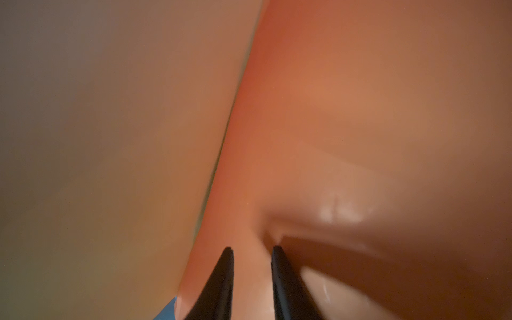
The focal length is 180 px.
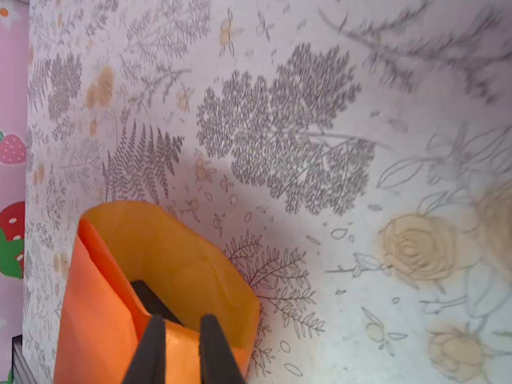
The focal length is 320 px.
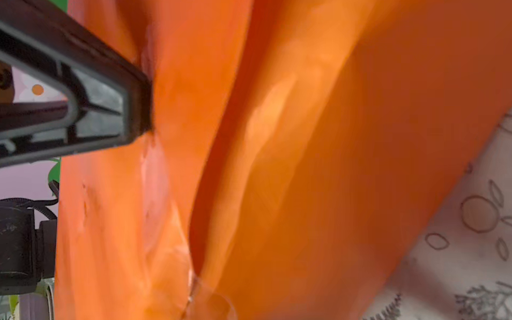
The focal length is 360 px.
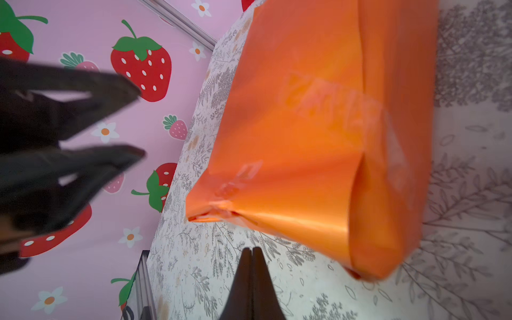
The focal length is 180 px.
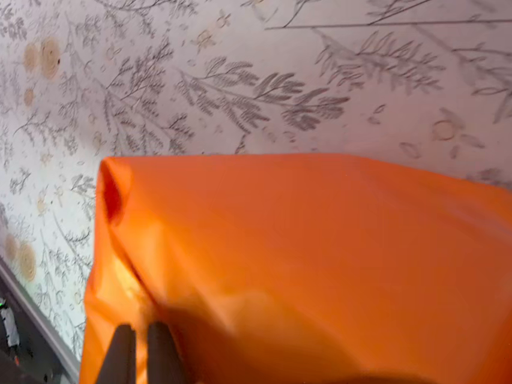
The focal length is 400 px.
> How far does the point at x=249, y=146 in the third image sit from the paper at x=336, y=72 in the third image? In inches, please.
Straight line: 0.8 inches.
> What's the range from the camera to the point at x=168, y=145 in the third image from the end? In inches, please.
About 3.1 inches.
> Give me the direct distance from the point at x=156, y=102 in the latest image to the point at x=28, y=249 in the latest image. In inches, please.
Best guess: 9.3 inches.
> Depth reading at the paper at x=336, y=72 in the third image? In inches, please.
2.2 inches.
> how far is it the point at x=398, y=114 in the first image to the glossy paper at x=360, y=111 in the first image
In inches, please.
Roughly 0.5 inches.
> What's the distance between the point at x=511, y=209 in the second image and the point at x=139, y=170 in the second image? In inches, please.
They're about 10.3 inches apart.
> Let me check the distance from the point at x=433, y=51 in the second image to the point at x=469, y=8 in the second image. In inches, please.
Estimated: 0.7 inches.
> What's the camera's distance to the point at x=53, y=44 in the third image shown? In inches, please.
2.8 inches, roughly.
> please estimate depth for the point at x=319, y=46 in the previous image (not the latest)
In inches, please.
It's 4.2 inches away.
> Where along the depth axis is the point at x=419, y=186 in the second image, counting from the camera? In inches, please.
It's 6.4 inches away.
